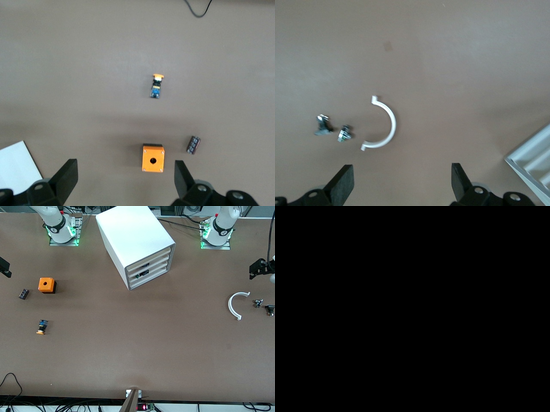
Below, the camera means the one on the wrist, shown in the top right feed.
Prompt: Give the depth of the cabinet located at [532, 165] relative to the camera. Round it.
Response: ~20 in.

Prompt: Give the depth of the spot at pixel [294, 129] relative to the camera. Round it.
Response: ~23 in.

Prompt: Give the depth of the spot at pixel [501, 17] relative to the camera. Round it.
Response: ~20 in.

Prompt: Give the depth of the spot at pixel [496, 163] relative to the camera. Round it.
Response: ~24 in.

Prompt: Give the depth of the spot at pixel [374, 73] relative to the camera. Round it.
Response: ~22 in.

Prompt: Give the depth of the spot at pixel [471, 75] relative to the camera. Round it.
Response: ~22 in.

